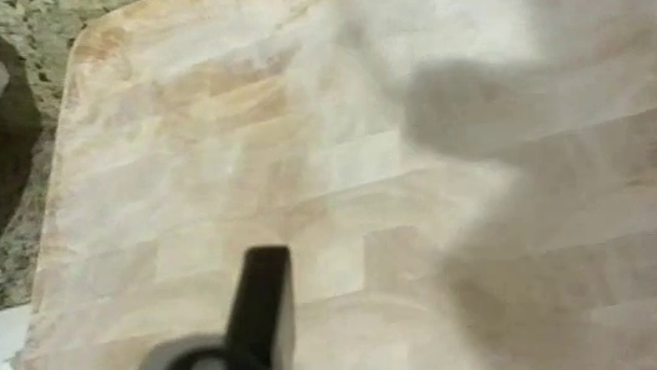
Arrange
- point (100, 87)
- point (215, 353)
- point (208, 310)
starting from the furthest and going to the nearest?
1. point (100, 87)
2. point (208, 310)
3. point (215, 353)

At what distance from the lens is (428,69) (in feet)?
1.389

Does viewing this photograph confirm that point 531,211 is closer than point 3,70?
Yes

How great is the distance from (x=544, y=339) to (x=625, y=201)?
0.061m

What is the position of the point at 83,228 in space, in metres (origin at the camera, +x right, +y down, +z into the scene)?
(-0.133, 0.024, 0.506)

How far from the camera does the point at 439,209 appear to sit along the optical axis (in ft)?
1.273

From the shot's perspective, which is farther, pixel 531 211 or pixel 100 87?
pixel 100 87

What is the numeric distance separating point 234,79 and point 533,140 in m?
0.181

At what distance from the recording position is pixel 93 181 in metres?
0.517

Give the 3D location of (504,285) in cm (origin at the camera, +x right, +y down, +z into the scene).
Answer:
(7.0, 4.0, 35.7)

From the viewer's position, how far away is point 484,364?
1.142ft

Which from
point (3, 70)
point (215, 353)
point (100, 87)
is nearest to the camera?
point (215, 353)

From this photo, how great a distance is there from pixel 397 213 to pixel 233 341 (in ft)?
0.911

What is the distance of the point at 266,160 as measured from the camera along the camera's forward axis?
455mm

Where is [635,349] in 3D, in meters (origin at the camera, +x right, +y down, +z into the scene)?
(0.110, 0.059, 0.320)

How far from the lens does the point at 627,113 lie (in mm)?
359

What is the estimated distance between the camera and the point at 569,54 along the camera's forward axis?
0.386 meters

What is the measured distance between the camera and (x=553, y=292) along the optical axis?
345mm

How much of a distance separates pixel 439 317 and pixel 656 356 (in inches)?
3.45

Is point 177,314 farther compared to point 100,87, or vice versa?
point 100,87

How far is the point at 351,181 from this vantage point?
42.0cm

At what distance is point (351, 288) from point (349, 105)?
3.71 inches

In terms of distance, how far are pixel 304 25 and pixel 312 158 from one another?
0.269ft
